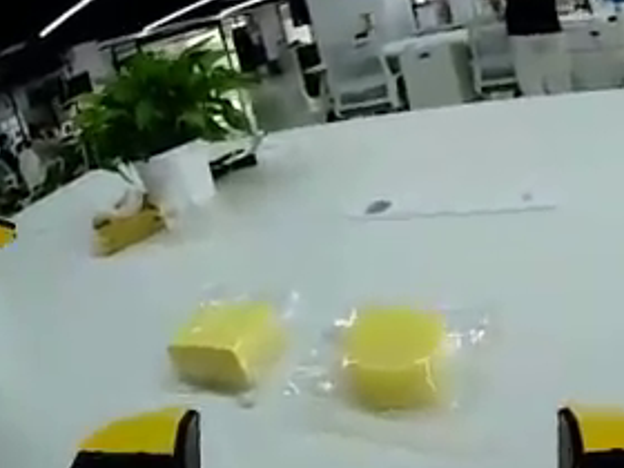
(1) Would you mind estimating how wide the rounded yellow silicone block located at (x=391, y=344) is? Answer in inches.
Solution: 2.7
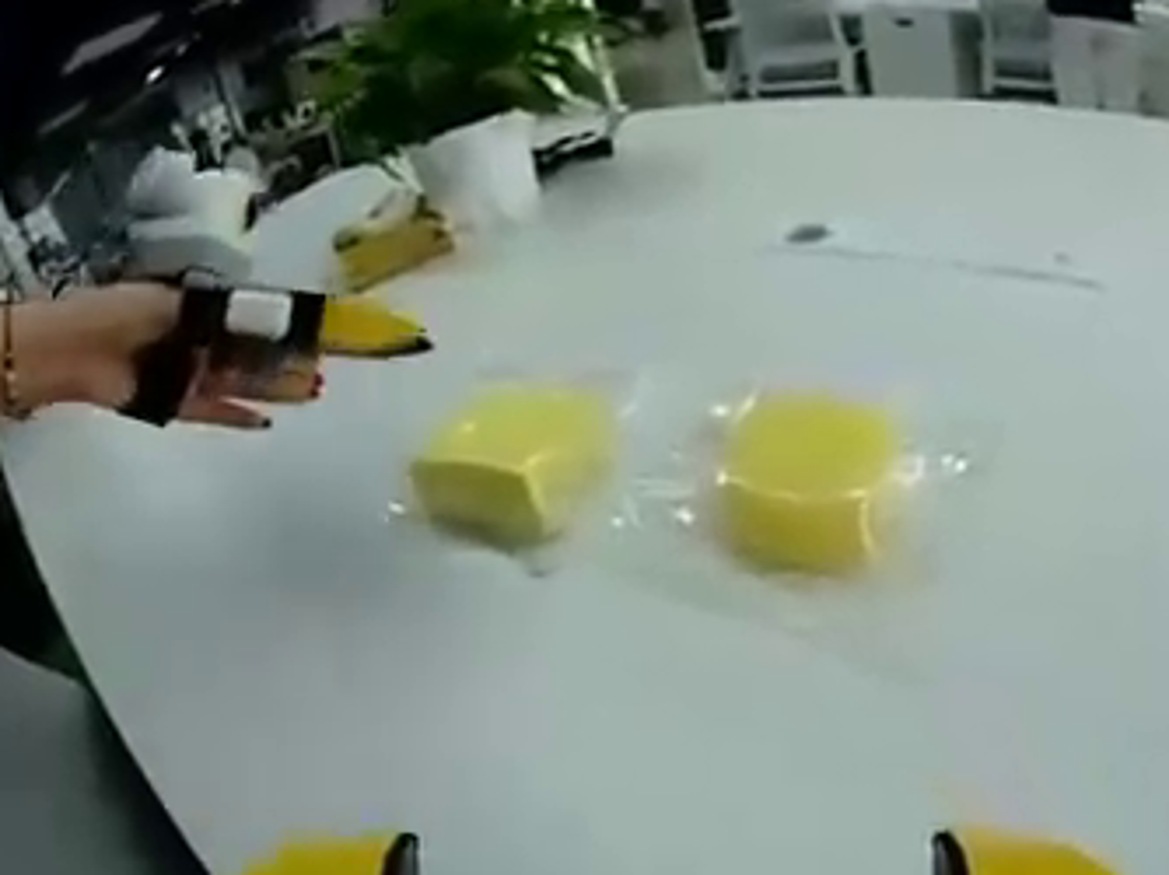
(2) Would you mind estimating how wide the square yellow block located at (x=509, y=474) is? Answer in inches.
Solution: 3.9
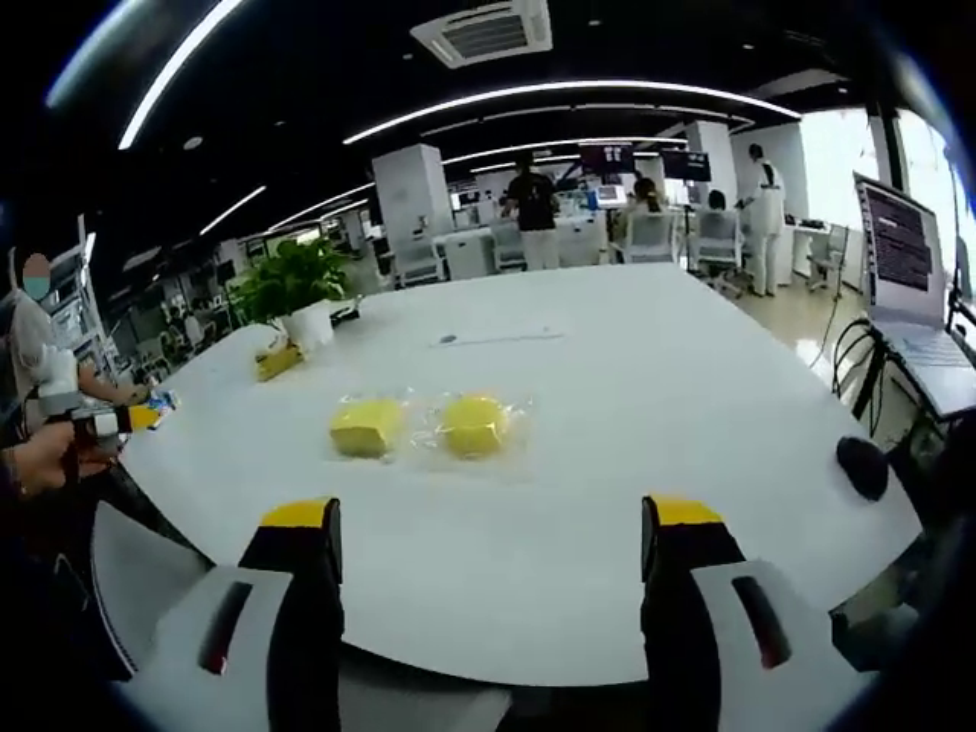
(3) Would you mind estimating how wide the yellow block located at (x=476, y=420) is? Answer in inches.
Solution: 3.1
